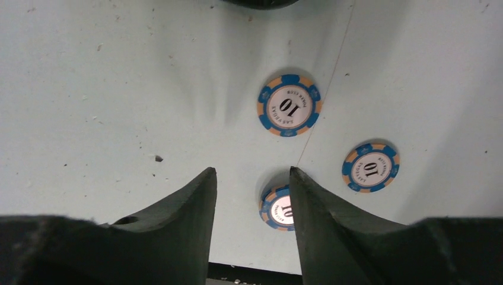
To grasp the chip at (289, 105), the gripper must open about 1.6 inches.
The photo places the chip at (289, 105) at a depth of 6.3 inches.
